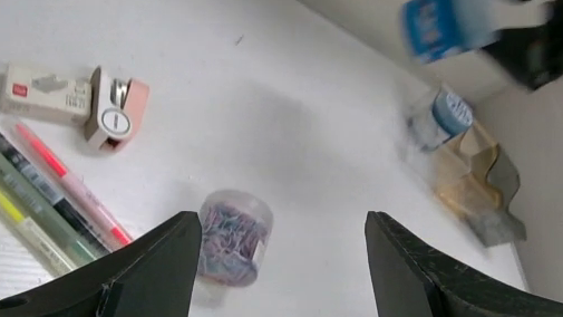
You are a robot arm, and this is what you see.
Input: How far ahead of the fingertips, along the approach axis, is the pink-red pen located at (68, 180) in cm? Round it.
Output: 10 centimeters ahead.
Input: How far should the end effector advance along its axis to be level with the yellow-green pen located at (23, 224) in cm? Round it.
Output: That'd be 6 centimeters.
